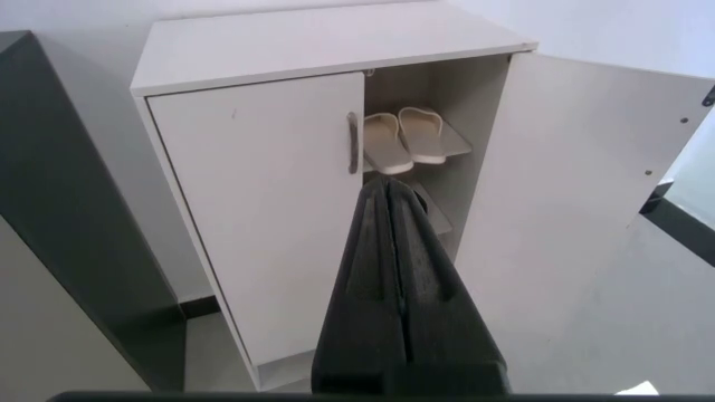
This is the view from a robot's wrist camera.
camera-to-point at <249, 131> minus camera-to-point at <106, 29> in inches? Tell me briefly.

Roughly -5.2 inches.

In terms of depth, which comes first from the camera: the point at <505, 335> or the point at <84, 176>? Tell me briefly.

Closer: the point at <84, 176>

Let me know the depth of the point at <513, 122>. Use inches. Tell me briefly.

Looks like 22.6 inches.

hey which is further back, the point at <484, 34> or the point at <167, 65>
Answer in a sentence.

It's the point at <484, 34>.

